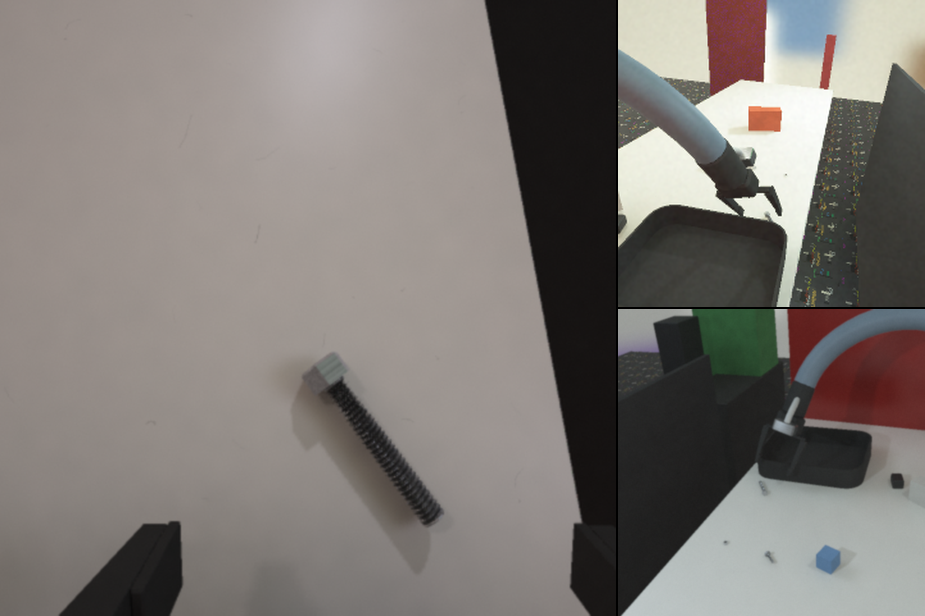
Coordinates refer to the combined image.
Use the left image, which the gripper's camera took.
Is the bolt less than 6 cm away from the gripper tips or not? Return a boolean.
True

